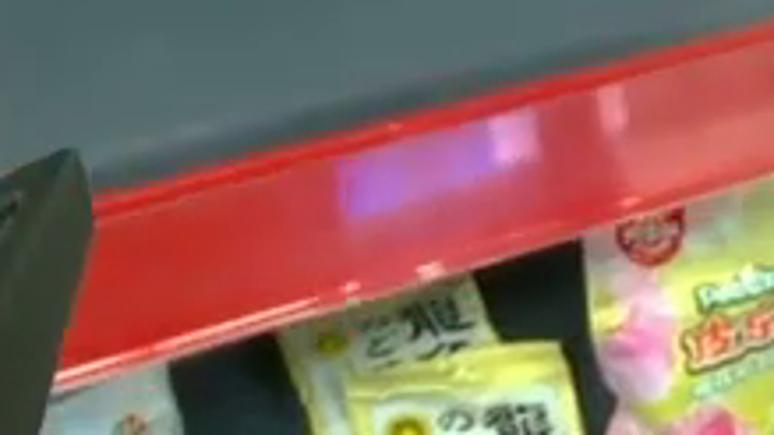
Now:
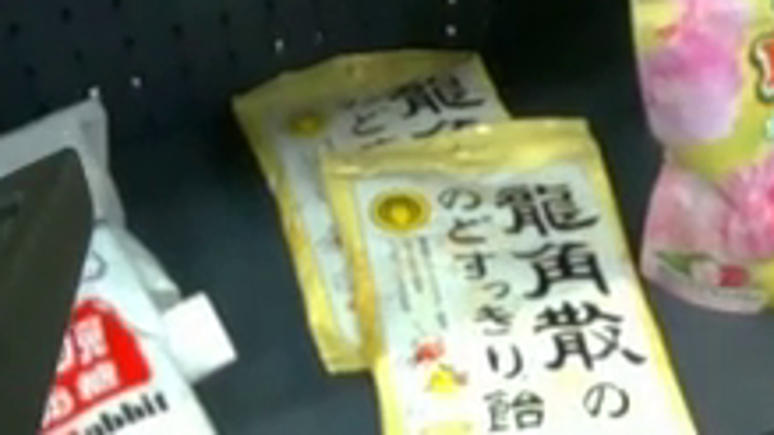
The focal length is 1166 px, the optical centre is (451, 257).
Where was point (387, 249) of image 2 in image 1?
out of view
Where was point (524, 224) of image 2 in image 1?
out of view
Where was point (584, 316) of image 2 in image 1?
out of view
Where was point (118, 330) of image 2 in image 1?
out of view
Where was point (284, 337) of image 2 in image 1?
out of view
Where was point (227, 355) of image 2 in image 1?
out of view
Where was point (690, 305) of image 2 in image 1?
out of view
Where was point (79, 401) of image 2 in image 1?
out of view
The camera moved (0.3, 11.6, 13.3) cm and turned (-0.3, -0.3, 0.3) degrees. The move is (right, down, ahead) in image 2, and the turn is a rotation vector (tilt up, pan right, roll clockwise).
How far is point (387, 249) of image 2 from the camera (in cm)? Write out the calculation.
Same point in image 1: out of view, so can't triangulate
Estimated depth ≈ 50.5 cm
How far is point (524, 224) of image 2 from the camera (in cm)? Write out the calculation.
Same point in image 1: out of view, so can't triangulate
Estimated depth ≈ 52.2 cm
